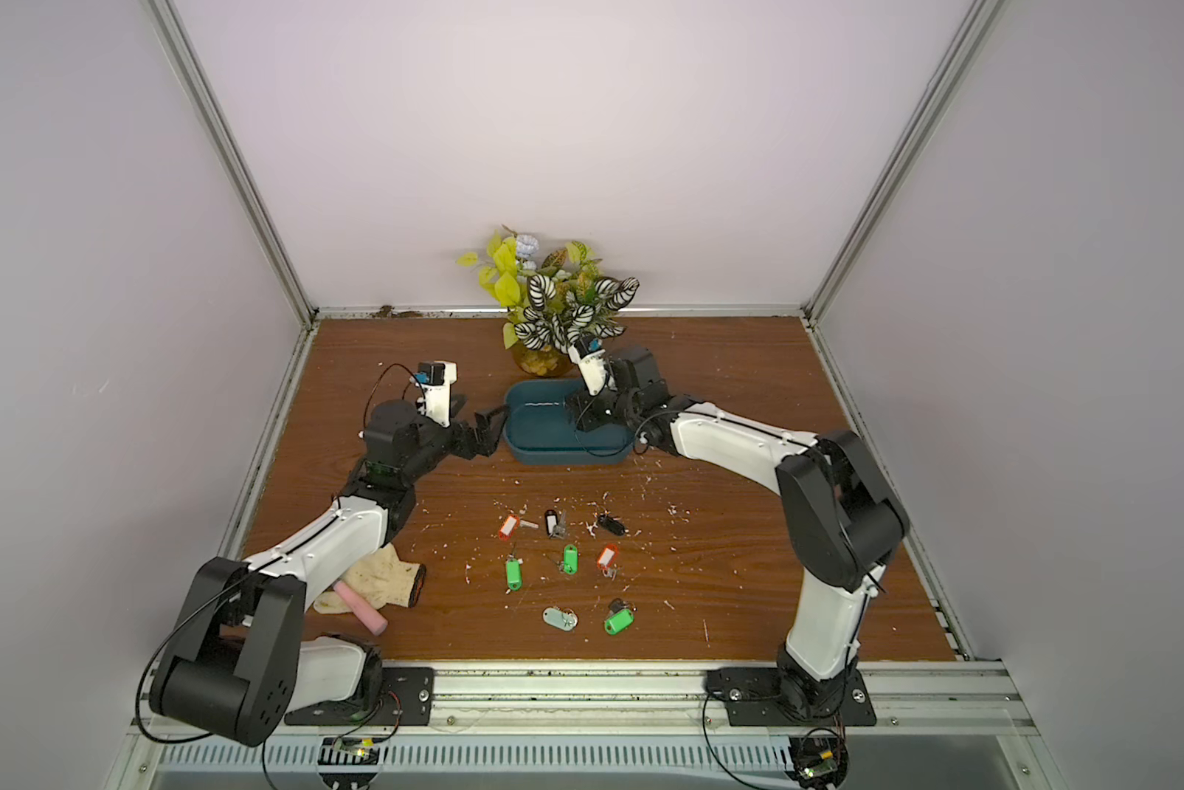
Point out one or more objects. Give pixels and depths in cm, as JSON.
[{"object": "black head key", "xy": [608, 523], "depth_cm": 91.3}, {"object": "black tag key", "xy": [553, 528], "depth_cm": 90.9}, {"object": "mint tag key", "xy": [555, 616], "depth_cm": 82.0}, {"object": "red tag key", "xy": [606, 560], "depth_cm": 87.3}, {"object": "aluminium front rail", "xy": [510, 701], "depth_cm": 76.6}]
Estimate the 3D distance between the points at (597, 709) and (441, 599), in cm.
27.6
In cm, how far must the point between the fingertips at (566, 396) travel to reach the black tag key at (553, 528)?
22.6
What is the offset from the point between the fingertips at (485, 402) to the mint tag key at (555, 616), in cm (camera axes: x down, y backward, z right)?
32.5, 3.7, 10.9
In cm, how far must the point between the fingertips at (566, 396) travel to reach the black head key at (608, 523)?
22.8
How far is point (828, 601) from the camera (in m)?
0.546
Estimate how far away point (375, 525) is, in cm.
61.6
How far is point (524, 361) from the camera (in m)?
1.125
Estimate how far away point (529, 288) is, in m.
0.884
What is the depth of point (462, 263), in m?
1.027
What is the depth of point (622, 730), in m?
0.731
